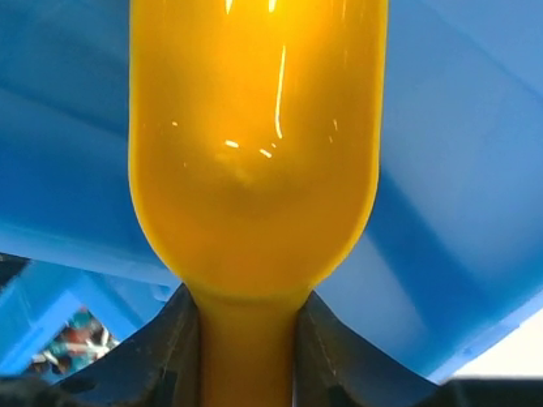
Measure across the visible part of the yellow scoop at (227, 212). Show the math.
Actual size: about 5.5 cm
Endpoints: (137, 212), (368, 212)
Size in the image = 368 - 137 = 231 px
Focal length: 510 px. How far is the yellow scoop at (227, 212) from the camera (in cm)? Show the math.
Distance from the camera = focal length * actual size / size in the image = 510 * 5.5 / 231 = 12.1 cm
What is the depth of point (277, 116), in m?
0.12
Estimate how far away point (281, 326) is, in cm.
11.4
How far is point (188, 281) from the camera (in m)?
0.12
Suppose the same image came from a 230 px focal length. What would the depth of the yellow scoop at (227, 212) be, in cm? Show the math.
Distance from the camera = focal length * actual size / size in the image = 230 * 5.5 / 231 = 5.5 cm
